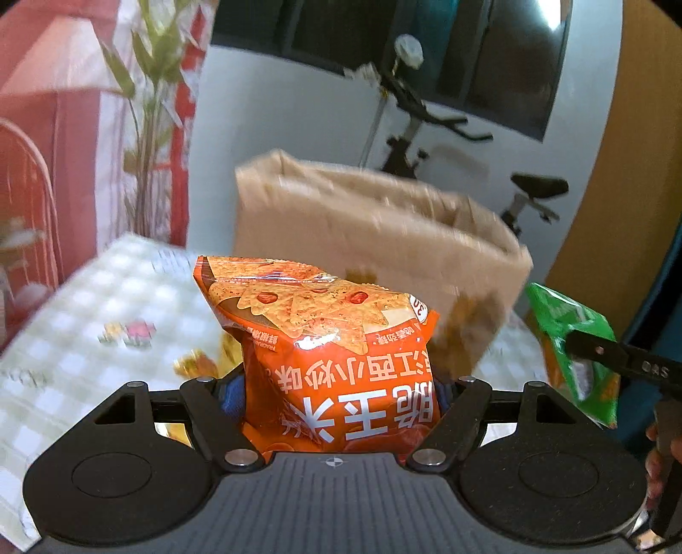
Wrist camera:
Q: Please compare point x=496, y=178 and point x=375, y=257 and say which is nearer to the camera.
A: point x=375, y=257
Q: Distance from camera to point x=332, y=428: does it exceed 9 inches? Return a boolean.
A: false
Q: Which sits in front relative to the camera, point x=317, y=543 or point x=303, y=147?
A: point x=317, y=543
Q: what is distance of point x=301, y=113 to the camera
No need to be exact.
A: 51 inches
Q: How far is point x=496, y=178 away from point x=301, y=113? No need to be exact.
A: 37 inches
Q: Quick sanity check: point x=427, y=452 more than 4 inches out from the camera? Return a boolean.
A: false
